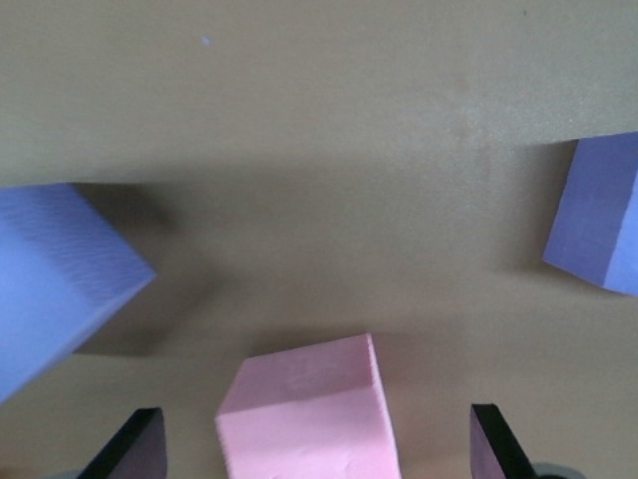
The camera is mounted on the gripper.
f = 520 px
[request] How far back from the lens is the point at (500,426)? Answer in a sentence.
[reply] From the lens, the point at (500,426) is about 13.2 centimetres away.
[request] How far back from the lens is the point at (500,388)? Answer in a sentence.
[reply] From the lens, the point at (500,388) is about 25.0 centimetres away.
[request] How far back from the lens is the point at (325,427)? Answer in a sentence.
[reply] From the lens, the point at (325,427) is about 19.5 centimetres away.
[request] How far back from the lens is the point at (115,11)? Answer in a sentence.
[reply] From the lens, the point at (115,11) is about 23.5 centimetres away.
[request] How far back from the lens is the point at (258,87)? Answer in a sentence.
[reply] From the lens, the point at (258,87) is about 23.7 centimetres away.
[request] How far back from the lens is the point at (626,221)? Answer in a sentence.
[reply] From the lens, the point at (626,221) is about 17.9 centimetres away.
